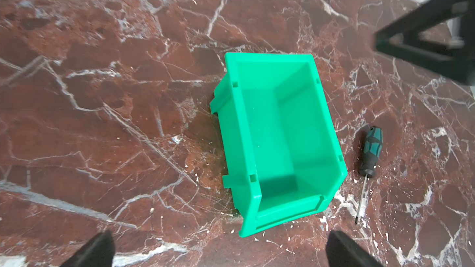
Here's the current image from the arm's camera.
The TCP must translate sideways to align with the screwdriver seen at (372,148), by 247 millimeters right.
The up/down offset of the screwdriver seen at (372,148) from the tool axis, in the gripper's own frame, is 108 millimeters down.
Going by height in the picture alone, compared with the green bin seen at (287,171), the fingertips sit lower.
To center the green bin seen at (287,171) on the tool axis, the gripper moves 98 millimeters right and 111 millimeters down.
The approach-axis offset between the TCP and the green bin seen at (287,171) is 185 millimeters.
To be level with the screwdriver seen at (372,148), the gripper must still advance 232 millimeters.
